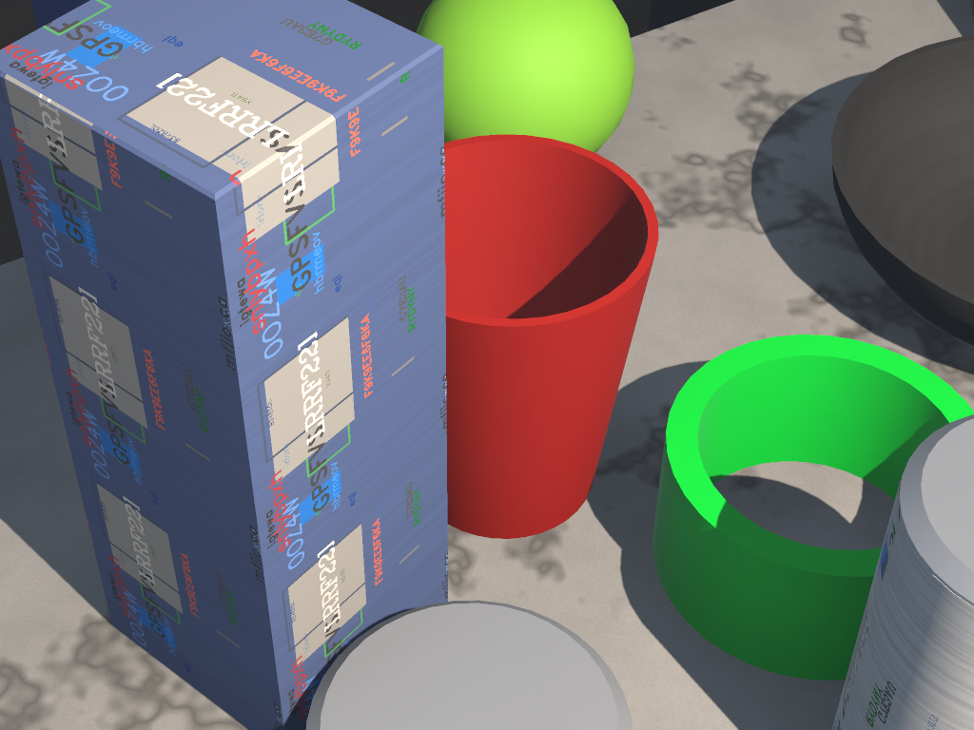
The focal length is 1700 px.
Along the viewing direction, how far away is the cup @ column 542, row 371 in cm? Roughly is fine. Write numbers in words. forty-six centimetres
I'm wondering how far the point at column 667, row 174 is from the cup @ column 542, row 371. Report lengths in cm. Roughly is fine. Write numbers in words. twenty-two centimetres
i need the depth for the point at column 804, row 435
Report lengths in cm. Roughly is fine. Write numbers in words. fifty-four centimetres
